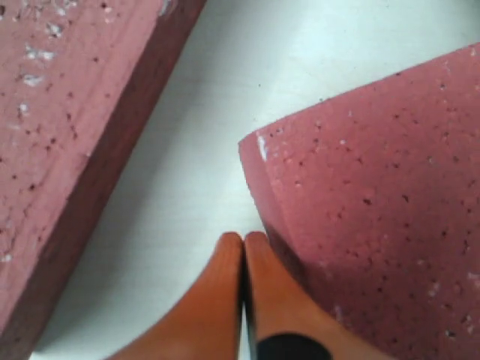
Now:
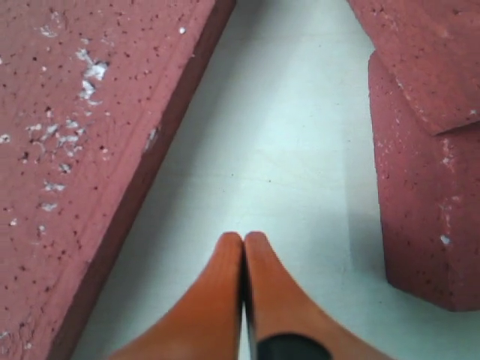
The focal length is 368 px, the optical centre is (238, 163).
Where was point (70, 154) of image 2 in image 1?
[61, 13]
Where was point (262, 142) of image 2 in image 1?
[297, 46]
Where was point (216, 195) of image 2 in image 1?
[240, 108]
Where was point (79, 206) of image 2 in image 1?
[74, 82]
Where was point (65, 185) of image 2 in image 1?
[55, 53]
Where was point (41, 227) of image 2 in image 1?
[23, 107]
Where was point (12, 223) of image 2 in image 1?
out of view
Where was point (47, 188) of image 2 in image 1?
[30, 56]
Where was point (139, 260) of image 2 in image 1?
[147, 180]
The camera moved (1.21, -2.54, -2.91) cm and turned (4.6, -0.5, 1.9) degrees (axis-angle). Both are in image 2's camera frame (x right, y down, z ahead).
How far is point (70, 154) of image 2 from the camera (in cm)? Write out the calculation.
Same point in image 1: (61, 13)
Lens distortion: small
Corrected for the turn = (61, 13) rotated by (-4.6, 0.5, -1.9) degrees = (66, 53)
Parallax in y = 53 - 154 = -101 px
Pixels from centre = 53 - 163 = -110 px
Depth = (focal length × move down - pixels from centre × move ahead) / parallax = (368 × (-2.54) - (-110) × (-2.91)) / (-101) = (-934.72 - 320.1) / (-101) = -1254.82 / (-101) = 12.4 cm
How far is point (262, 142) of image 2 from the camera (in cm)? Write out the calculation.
Same point in image 1: (297, 46)
Lens distortion: small
Corrected for the turn = (297, 46) rotated by (-4.6, 0.5, -1.9) degrees = (296, 76)
Parallax in y = 76 - 142 = -66 px
Pixels from centre = 76 - 163 = -87 px
Depth = (focal length × move down - pixels from centre × move ahead) / parallax = (368 × (-2.54) - (-87) × (-2.91)) / (-66) = (-934.72 - 253.17) / (-66) = -1187.89 / (-66) = 18.0 cm
